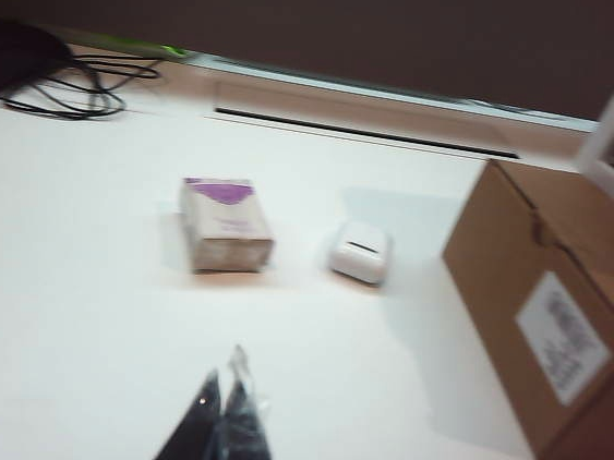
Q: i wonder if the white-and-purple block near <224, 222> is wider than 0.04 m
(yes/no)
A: Yes
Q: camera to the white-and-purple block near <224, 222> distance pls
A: 12.6 in
